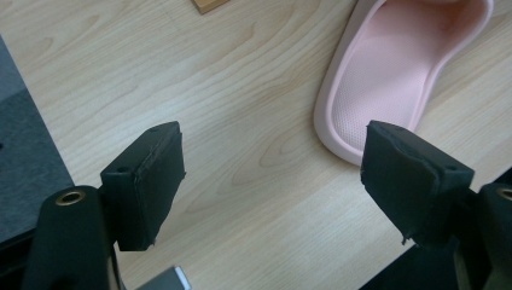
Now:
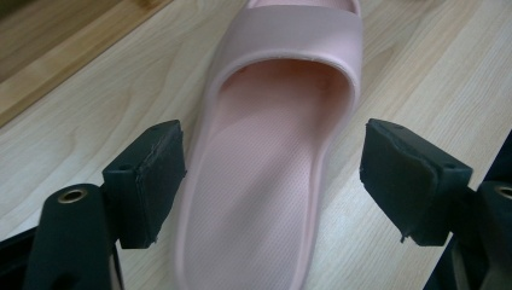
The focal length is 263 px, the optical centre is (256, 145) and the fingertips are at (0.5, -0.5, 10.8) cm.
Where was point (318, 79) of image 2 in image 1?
[441, 21]
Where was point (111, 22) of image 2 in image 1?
out of view
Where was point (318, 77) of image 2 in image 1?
[441, 22]
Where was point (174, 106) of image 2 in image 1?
[324, 23]
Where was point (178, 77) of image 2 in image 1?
[329, 4]
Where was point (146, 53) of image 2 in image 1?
out of view
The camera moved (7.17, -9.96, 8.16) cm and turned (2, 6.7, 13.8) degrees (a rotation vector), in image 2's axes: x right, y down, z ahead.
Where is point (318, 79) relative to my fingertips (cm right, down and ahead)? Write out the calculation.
Same point in image 1: (441, 21)
Lens distortion: small
Without the rotation = (441, 21) rotated by (-2, -6.7, -13.8) degrees = (366, 6)
Shift in y = 6 - 79 = -73 px
Pixels from centre = 6 - 145 = -139 px
Depth = (focal length * move down - pixels from centre * move ahead) / shift = (263 * (-9.96) - (-139) * 8.16) / (-73) = (-2619.48 - (-1134.24)) / (-73) = -1485.24 / (-73) = 20.3 cm
Right of the camera = (x - centre x) * depth / focal length = (318 - 256) * 20.3 / 263 = 4.8 cm
Down from the camera = (y - centre y) * depth / focal length = (79 - 145) * 20.3 / 263 = -5.1 cm
From the fingertips = (right, down, depth) - fingertips = (4.8, -5.1, 20.3) - (0.5, -0.5, 10.8) = (4.3, -4.6, 9.5) cm
Between the fingers? no
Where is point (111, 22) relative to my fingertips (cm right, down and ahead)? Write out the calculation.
Same point in image 1: out of view, so can't triangulate
Depth by eye ~ 21.6 cm
Right of the camera = (x - centre x) * depth / focal length = (111 - 256) * 21.6 / 263 = -11.9 cm
Down from the camera = (y - centre y) * depth / focal length = (22 - 145) * 21.6 / 263 = -10.1 cm
From the fingertips = (right, down, depth) - fingertips = (-11.9, -10.1, 21.6) - (0.5, -0.5, 10.8) = (-12.4, -9.6, 10.8) cm
Between the fingers? no
